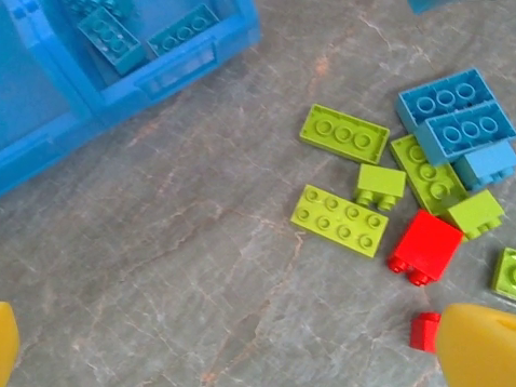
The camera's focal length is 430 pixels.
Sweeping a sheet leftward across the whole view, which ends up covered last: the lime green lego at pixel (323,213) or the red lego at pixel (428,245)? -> the lime green lego
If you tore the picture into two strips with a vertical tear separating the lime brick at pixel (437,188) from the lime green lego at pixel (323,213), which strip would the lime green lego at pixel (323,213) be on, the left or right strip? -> left
